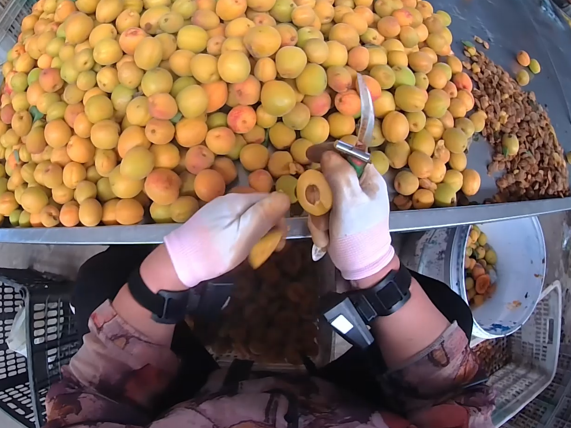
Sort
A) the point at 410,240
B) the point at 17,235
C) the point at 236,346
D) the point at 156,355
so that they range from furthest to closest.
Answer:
the point at 410,240, the point at 236,346, the point at 17,235, the point at 156,355

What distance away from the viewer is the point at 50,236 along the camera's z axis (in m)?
0.330

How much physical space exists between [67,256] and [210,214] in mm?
783

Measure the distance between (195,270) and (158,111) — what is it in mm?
197

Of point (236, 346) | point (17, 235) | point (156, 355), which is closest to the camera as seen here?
point (156, 355)

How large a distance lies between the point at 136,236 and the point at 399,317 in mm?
332

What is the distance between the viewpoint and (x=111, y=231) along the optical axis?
0.342 m

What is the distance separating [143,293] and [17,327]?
0.627 m

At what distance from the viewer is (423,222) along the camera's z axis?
1.199ft

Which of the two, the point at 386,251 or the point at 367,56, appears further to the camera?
the point at 367,56

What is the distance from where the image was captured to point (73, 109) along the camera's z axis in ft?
1.064

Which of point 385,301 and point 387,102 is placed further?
point 387,102

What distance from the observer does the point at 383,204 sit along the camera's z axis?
0.257 meters

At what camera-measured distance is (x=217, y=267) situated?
240 millimetres

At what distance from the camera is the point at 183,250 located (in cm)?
23.3

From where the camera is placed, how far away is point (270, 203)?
25.5 cm

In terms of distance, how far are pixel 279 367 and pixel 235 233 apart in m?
0.407

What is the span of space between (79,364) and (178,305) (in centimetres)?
13.5

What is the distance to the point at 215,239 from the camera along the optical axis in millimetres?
236

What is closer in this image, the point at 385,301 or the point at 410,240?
the point at 385,301

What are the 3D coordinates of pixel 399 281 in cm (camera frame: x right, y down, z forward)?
(11.2, 6.4, 25.6)

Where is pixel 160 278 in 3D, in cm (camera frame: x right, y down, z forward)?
(-11.0, 5.9, 23.4)

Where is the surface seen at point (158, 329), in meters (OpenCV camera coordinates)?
(-0.122, 0.117, 0.247)
